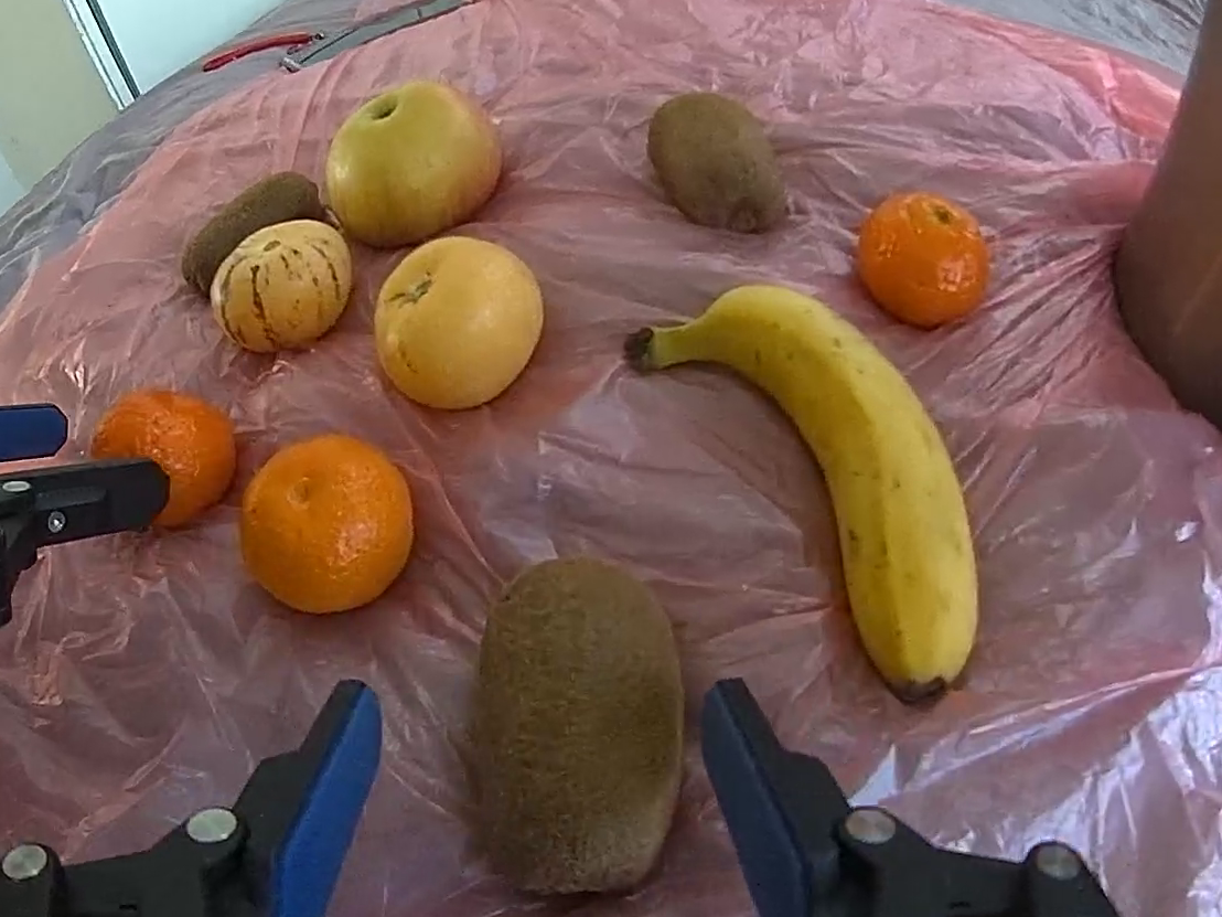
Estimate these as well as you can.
If this photo were printed and then turned round through a full circle, which side would the banana be on, left or right? Answer: right
If the photo were rotated 180 degrees, would the banana be to the right or left of the kiwi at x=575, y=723? Answer: left
If y increases upward from the bottom of the image, is the y of the kiwi minus the y of the banana negative or positive? Answer: negative
If a level laser beam moves upward across the image from its bottom, which of the banana or the kiwi does it cross first? Answer: the kiwi
